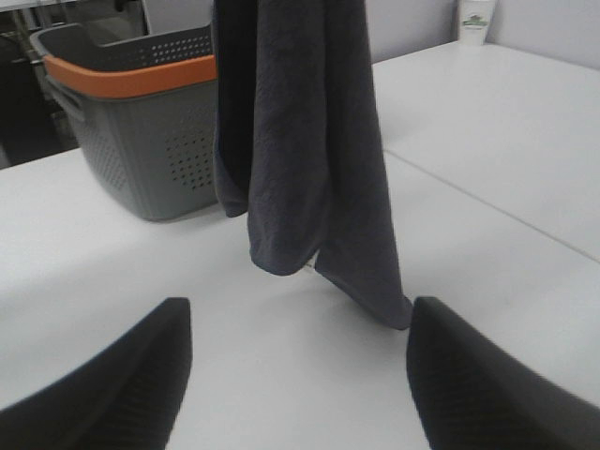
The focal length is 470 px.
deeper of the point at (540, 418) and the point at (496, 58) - The point at (496, 58).
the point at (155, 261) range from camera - 438 millimeters.
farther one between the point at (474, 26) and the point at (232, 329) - The point at (474, 26).
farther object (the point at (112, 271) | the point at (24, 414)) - The point at (112, 271).
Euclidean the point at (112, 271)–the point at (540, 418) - 418 millimeters.
